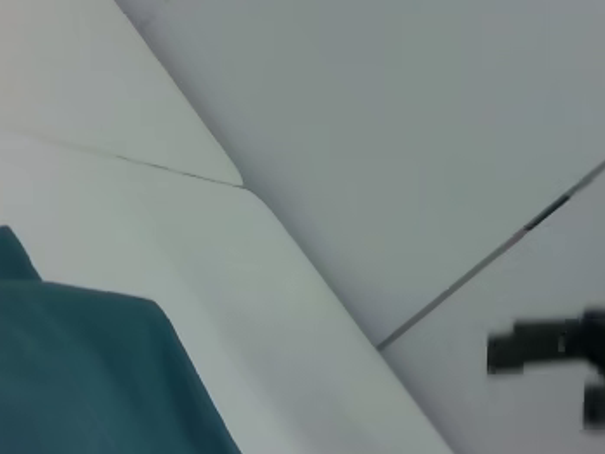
[request] In three-dimensional space, how far apart are pixel (262, 165) and pixel (533, 271)?
[A] 94 mm
[B] 252 mm
[C] 411 mm
[D] 154 mm
[reply] B
[request] depth from camera for pixel (290, 366)
[A] 1187 mm
[B] 701 mm
[C] 2008 mm
[D] 3397 mm
[reply] B
[request] Give me the range from the camera to pixel (226, 198).
[A] 405 mm
[B] 843 mm
[C] 195 mm
[reply] B
[request] Report the depth difference of pixel (262, 165) with respect to pixel (125, 103).
[A] 72 mm
[B] 41 mm
[C] 221 mm
[D] 126 mm
[reply] D
[request] Compared with pixel (533, 271), is pixel (96, 123) closer to the camera?
[A] No
[B] Yes
[reply] B
[request] Say the depth of pixel (160, 257).
[A] 314 mm
[B] 653 mm
[C] 151 mm
[reply] B
[request] What's the length of the vector from pixel (96, 123) to pixel (160, 257)?
[A] 26 mm
[B] 12 mm
[C] 127 mm
[D] 58 mm
[reply] C
